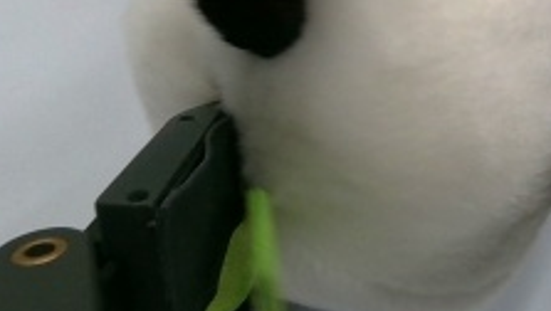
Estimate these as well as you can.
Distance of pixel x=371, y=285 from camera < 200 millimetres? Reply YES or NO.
YES

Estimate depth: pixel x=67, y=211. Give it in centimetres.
17.8 centimetres

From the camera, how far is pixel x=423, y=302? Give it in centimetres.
12.2 centimetres

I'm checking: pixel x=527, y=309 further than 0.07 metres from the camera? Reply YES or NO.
YES

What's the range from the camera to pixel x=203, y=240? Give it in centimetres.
8.7 centimetres

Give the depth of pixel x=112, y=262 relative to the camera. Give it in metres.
0.075 metres

